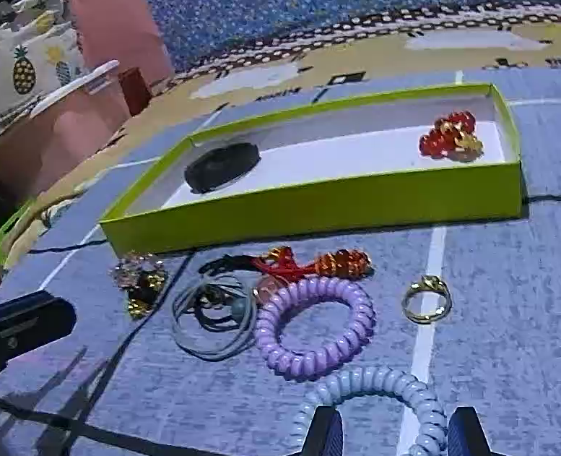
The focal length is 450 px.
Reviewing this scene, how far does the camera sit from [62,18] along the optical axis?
44.34 inches

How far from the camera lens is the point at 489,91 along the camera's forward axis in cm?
30.8

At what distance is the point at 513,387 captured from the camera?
13.1 cm

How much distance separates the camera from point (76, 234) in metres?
0.409

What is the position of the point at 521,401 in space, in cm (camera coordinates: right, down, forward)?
(8.0, 5.8, 12.5)

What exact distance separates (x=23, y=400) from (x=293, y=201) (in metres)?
0.201

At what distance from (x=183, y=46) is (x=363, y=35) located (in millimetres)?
733

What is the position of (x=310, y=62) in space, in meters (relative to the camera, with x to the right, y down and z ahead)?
(0.056, -0.410, 1.051)

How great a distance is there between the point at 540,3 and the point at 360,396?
148.7 centimetres

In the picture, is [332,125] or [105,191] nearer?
[332,125]

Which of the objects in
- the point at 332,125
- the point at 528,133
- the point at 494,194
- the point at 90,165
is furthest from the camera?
the point at 90,165

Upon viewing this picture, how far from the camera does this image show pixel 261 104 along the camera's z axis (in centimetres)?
54.7

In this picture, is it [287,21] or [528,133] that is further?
[287,21]

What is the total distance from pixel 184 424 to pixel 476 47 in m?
0.938

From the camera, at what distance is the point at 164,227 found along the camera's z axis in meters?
0.285

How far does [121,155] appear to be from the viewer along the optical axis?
0.859m

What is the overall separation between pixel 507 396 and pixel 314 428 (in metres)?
0.075

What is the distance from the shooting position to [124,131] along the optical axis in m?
1.106

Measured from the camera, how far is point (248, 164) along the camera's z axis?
1.197ft

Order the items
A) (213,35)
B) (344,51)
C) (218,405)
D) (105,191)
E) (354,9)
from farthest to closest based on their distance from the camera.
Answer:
(213,35) → (354,9) → (344,51) → (105,191) → (218,405)

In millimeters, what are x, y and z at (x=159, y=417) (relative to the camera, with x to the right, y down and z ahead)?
(-57, 78, 178)

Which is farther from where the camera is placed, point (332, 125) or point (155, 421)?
point (332, 125)

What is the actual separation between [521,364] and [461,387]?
2.5 cm
